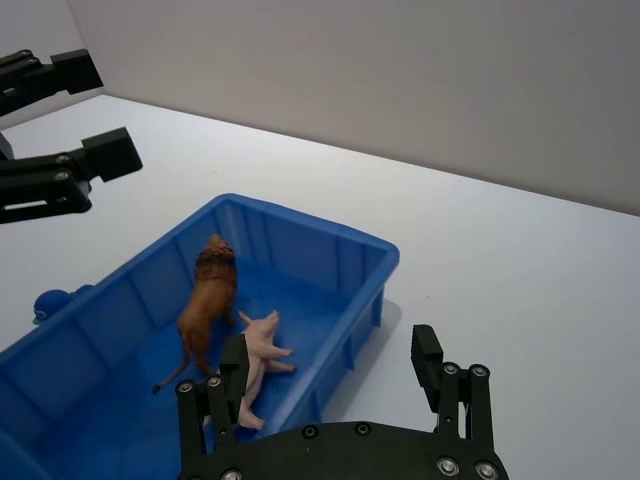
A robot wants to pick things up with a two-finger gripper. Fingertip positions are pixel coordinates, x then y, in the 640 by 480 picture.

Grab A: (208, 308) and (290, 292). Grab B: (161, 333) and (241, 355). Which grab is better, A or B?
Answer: B

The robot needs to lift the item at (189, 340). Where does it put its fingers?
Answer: [[172, 323], [254, 309]]

